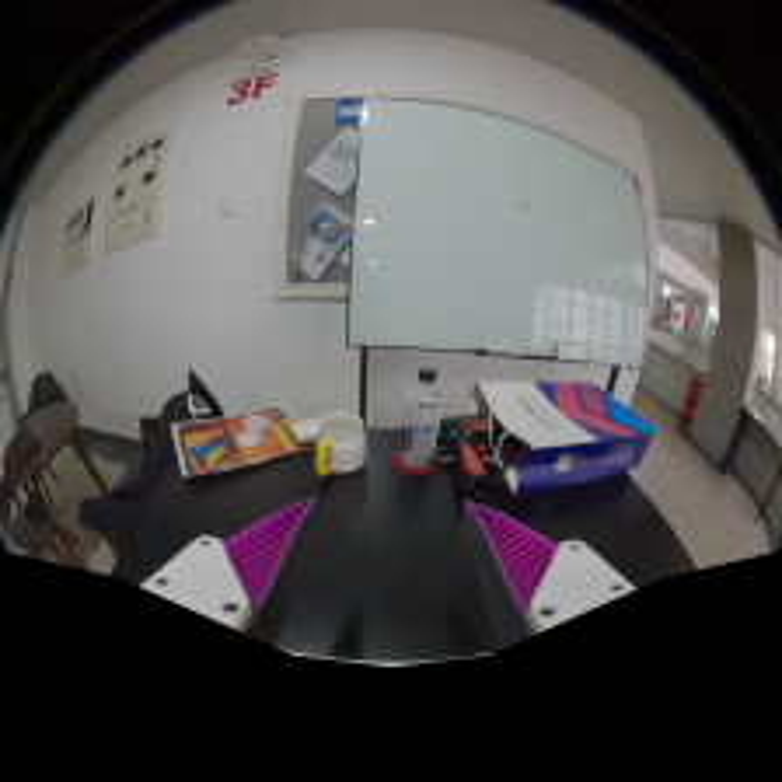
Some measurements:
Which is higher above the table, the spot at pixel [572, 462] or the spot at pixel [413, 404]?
the spot at pixel [413, 404]

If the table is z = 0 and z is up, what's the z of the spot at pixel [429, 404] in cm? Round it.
14 cm

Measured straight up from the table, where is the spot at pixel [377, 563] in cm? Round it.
0 cm

